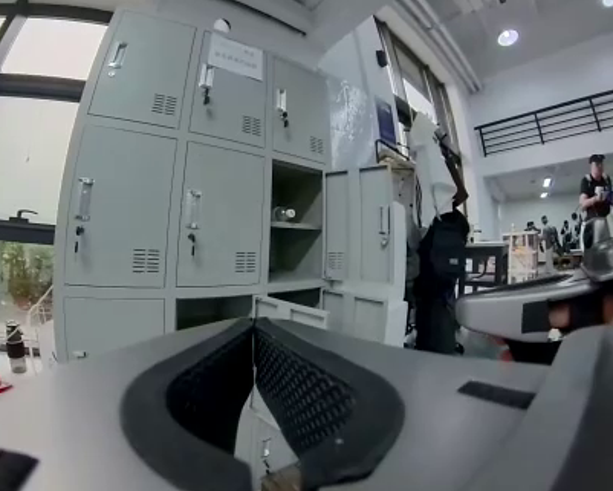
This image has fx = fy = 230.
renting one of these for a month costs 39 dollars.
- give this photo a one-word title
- storage
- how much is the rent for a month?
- it's 39 dollars for a month.
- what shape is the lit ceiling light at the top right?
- round
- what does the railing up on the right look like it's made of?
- black metal
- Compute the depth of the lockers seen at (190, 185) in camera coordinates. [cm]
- Approx. 56.9cm.
